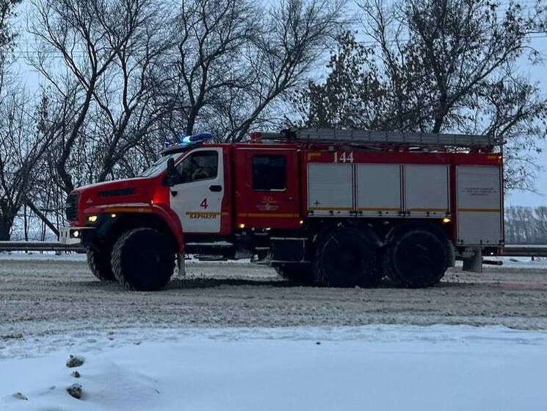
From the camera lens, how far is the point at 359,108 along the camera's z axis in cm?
3026

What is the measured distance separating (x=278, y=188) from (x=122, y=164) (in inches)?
689

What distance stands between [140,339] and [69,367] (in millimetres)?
1671

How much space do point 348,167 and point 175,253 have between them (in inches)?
145

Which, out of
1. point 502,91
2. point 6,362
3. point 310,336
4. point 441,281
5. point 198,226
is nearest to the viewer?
point 6,362

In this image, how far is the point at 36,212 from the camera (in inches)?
1310

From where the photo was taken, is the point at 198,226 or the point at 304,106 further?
the point at 304,106

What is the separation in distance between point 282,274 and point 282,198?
2918mm

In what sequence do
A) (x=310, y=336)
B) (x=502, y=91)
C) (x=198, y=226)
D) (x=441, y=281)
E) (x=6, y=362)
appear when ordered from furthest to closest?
1. (x=502, y=91)
2. (x=441, y=281)
3. (x=198, y=226)
4. (x=310, y=336)
5. (x=6, y=362)

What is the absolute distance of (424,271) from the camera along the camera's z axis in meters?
15.6

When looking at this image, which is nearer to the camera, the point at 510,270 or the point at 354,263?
the point at 354,263

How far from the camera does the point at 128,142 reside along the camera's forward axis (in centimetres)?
3141

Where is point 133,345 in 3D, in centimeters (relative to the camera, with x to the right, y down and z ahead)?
(-134, 135, 774)

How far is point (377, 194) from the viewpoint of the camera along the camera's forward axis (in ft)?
50.8

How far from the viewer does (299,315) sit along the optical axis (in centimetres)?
1074

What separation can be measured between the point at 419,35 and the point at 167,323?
23114 millimetres

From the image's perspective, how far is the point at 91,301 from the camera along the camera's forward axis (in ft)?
40.6

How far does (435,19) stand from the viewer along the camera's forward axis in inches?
1187

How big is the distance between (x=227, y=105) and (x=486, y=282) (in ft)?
55.5

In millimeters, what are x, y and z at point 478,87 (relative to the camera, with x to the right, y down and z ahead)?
(7524, -4342, 29637)

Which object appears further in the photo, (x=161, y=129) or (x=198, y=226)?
(x=161, y=129)

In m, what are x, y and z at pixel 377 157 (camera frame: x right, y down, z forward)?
(2.01, -0.92, 15.59)

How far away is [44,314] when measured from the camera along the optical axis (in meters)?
10.7
